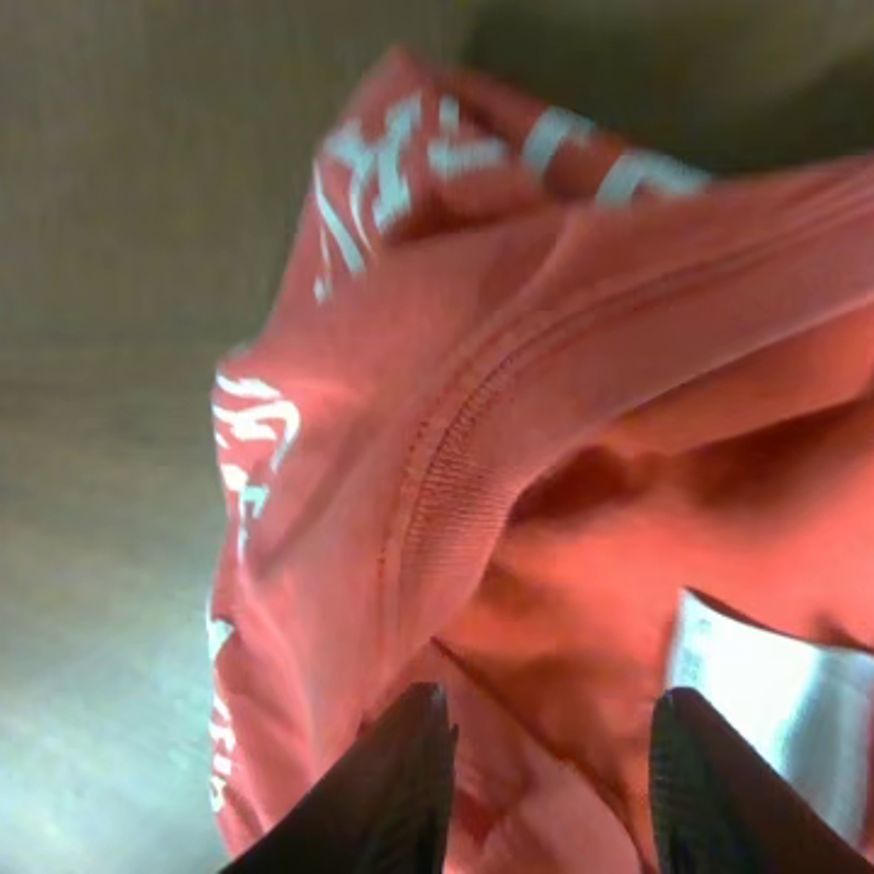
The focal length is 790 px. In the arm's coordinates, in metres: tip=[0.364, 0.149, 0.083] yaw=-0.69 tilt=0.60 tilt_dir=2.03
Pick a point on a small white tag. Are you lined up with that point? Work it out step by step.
Small white tag: at (790, 688)
Where the gripper would land, going straight down: (706, 585)
Error right in the image ≈ 0.016 m
Error up in the image ≈ -0.016 m
Image right, in the arm's axes = (cos(yaw), sin(yaw)) = (cos(-0.69), sin(-0.69)) = (0.771, -0.637)
Image up, in the arm's axes = (-sin(yaw), cos(yaw)) = (0.637, 0.771)
Move = error right × image right + error up × image up = 0.016 × (0.771, -0.637) + (-0.016) × (0.637, 0.771) = (0.002, -0.023) m
Target = tip + move = (0.364, 0.149) + (0.002, -0.023) = (0.366, 0.126) m
Length of the move = √(0.002² + (-0.023)²) = 0.023 m
Lined up (within 0.02 m)? 0.023 ≥ 0.02, so no
